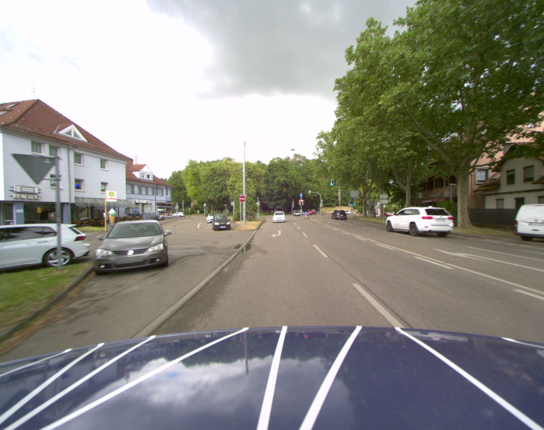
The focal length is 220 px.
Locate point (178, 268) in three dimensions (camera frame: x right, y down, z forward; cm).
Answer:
(-299, 173, 725)

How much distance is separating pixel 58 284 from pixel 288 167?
201 ft

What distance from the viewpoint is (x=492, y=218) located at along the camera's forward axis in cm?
1920

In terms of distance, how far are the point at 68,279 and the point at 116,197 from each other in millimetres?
17007

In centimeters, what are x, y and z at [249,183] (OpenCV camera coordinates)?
(-390, -563, 3986)

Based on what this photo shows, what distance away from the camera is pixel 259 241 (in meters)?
13.4

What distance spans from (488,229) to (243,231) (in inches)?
857

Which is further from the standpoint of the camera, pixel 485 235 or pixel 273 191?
pixel 273 191

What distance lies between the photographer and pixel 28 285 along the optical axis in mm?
5294

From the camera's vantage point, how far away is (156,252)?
6476 millimetres

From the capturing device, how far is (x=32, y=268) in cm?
710

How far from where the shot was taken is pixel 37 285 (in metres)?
5.30

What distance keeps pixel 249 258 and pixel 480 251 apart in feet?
29.6

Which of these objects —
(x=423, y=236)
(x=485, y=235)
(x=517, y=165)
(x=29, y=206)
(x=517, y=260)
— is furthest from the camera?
(x=29, y=206)

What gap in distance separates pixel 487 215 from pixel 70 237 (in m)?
29.9

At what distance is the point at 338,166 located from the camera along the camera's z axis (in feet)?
105

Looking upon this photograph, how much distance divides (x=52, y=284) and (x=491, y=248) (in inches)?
583

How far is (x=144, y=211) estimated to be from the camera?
144 ft

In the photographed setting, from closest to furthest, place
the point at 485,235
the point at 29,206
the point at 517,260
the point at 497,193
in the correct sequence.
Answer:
1. the point at 517,260
2. the point at 485,235
3. the point at 497,193
4. the point at 29,206

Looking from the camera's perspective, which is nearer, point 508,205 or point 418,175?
point 508,205

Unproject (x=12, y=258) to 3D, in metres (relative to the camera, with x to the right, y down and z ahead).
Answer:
(-7.49, 1.27, 6.84)

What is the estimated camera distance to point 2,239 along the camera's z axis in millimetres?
6833

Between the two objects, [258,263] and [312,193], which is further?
[312,193]
